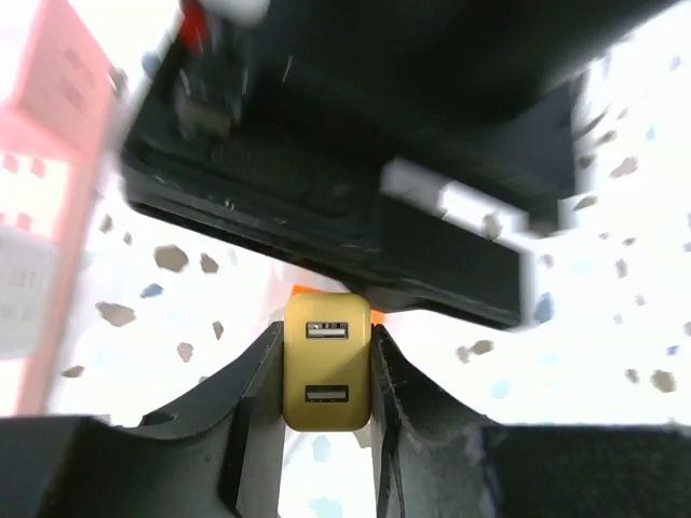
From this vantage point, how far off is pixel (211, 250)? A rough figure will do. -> 24 centimeters
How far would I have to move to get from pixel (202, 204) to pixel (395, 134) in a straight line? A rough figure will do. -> 4 centimeters
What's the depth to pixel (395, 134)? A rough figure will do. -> 8 centimeters
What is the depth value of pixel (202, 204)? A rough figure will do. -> 7 centimeters
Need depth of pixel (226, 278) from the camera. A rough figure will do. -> 24 centimeters
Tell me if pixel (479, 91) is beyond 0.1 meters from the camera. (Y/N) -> N
